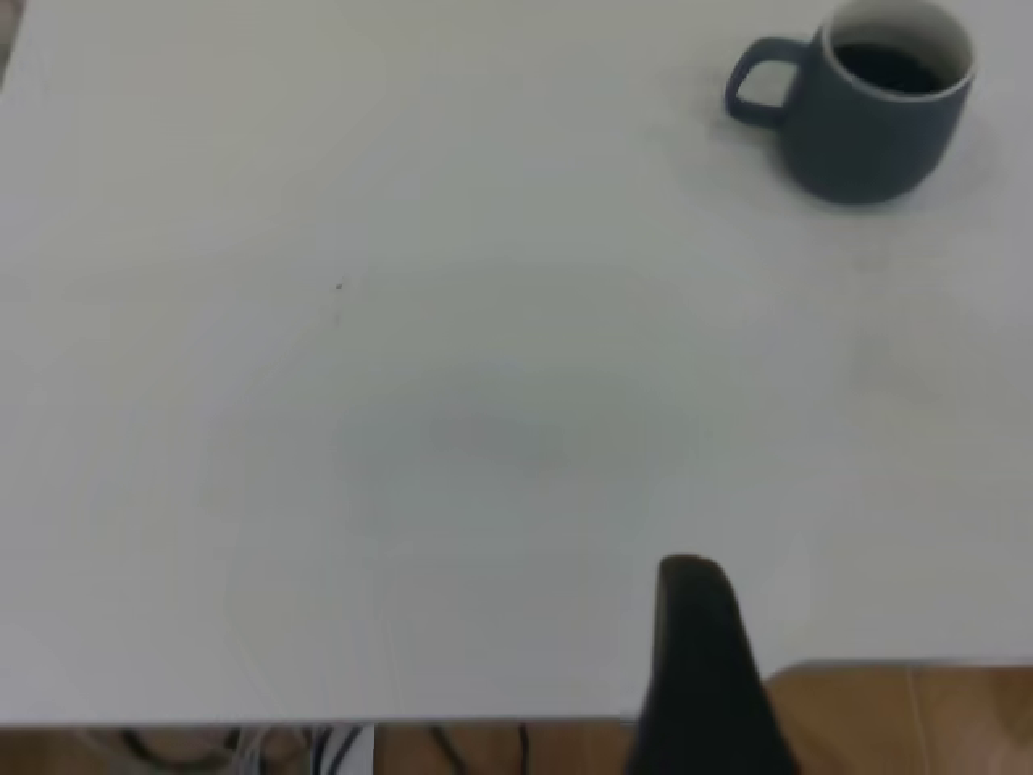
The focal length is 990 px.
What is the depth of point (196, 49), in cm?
62.7
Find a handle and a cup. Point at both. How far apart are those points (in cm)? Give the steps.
Handle: pixel (769, 49), depth ≈ 56.6 cm
Cup: pixel (865, 120), depth ≈ 51.8 cm
Difference in the image plane ≈ 6.6 cm
Depth difference = 56.6 - 51.8 = 4.8 cm
Total distance = √(difference in the image plane² + depth difference²) = √(6.6² + 4.8²) = 8.2 cm
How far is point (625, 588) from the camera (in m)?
0.114
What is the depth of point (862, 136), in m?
0.527
